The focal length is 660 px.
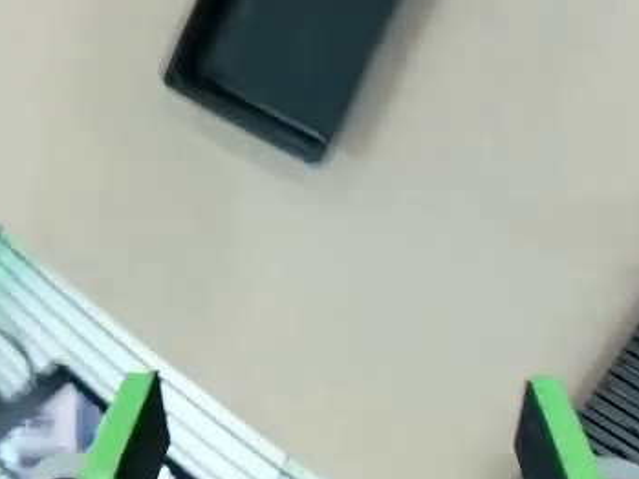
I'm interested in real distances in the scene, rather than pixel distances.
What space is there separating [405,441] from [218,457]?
11.96 inches

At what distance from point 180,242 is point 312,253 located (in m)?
0.109

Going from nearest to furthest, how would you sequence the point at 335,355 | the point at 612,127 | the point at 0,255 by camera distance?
the point at 612,127, the point at 335,355, the point at 0,255

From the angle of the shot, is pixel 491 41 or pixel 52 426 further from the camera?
pixel 52 426

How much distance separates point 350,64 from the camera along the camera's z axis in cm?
41.8

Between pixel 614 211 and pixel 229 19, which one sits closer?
pixel 614 211

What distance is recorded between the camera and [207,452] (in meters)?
0.675

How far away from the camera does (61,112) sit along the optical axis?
1.728 feet

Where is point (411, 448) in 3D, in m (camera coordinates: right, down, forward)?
(0.062, 0.145, 0.433)

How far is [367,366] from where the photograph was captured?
1.441 ft

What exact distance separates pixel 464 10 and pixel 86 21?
1.028 ft

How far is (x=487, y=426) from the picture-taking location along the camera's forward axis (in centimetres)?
40.9

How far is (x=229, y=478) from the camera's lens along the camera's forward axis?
0.667m

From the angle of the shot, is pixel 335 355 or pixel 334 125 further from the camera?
pixel 335 355

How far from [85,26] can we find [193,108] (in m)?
0.137

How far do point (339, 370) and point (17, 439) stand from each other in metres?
0.440

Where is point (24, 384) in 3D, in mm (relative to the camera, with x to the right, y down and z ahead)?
(-387, 194, 790)

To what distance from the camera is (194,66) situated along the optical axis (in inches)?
17.81

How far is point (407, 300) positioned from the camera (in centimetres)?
42.2

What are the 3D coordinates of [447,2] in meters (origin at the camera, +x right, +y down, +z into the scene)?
(0.080, -0.148, 0.387)

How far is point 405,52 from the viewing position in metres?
0.403

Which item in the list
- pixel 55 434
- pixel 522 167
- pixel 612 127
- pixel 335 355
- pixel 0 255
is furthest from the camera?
pixel 0 255

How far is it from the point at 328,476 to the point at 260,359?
0.100 metres
